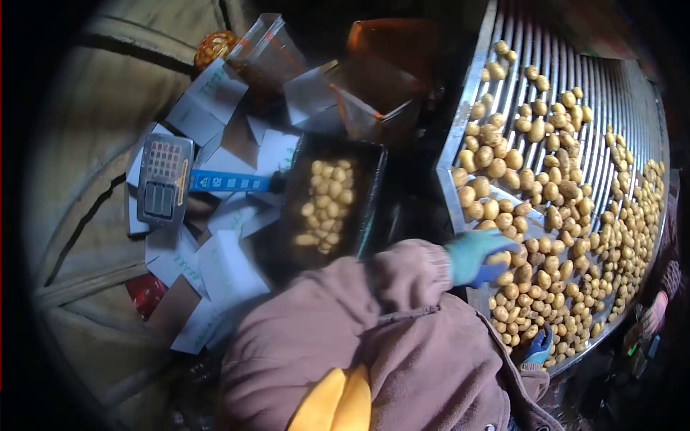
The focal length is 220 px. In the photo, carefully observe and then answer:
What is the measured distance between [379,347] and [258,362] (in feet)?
0.50

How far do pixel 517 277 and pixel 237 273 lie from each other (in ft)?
3.73

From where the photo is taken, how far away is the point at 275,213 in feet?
3.63

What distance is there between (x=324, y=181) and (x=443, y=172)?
0.41m

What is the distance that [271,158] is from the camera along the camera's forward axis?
1.03m

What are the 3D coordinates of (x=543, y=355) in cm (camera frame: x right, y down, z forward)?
(43.9, 31.8, 30.3)

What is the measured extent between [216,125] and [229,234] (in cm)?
56.0

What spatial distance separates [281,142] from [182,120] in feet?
1.92

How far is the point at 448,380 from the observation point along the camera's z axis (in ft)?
0.49

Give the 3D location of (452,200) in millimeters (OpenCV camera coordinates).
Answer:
(179, -38, 387)

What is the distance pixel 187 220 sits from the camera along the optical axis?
972 millimetres

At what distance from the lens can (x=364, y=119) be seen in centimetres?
70.7

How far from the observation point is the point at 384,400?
0.441 feet

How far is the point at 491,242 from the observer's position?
288mm

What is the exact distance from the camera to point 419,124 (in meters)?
0.77

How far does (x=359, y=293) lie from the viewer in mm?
298

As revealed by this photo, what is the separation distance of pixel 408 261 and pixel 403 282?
30mm

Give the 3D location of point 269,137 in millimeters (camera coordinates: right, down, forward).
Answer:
(-475, -454, 1069)
